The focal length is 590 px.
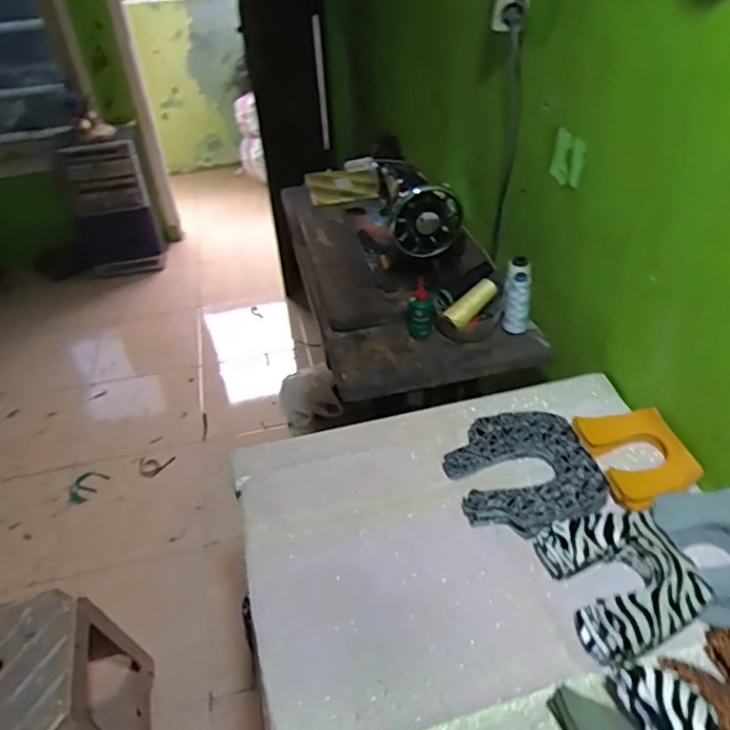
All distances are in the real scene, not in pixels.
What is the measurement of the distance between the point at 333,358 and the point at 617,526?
0.561 m

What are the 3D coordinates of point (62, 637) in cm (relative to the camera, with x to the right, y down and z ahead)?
(-50.8, 45.7, 100.1)

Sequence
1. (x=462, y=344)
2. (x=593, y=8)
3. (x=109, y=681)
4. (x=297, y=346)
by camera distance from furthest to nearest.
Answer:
(x=297, y=346)
(x=109, y=681)
(x=462, y=344)
(x=593, y=8)

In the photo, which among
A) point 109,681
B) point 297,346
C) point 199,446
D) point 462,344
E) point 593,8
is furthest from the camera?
point 297,346

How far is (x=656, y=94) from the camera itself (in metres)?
0.777

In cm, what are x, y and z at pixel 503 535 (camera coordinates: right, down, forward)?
(17.7, 21.7, 76.0)

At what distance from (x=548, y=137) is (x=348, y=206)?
593 mm

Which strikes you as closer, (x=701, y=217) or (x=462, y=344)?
(x=701, y=217)

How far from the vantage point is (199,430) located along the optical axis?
196.5 centimetres

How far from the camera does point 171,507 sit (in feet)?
5.556

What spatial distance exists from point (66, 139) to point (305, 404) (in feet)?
5.307

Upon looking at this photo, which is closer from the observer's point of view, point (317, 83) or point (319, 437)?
point (319, 437)

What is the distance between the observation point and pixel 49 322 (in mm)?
2432

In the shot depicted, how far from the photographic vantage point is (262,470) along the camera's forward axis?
0.851m

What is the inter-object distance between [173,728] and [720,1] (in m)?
1.525

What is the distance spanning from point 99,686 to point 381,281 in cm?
105.8

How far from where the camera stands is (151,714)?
1.269 meters

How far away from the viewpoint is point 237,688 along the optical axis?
130.5 centimetres

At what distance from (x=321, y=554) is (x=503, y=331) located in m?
0.545

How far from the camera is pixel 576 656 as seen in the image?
2.101 ft

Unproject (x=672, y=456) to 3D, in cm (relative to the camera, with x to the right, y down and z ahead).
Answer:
(41.9, 12.5, 81.1)

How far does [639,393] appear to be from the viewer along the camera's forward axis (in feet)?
3.037

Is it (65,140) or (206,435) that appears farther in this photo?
(65,140)
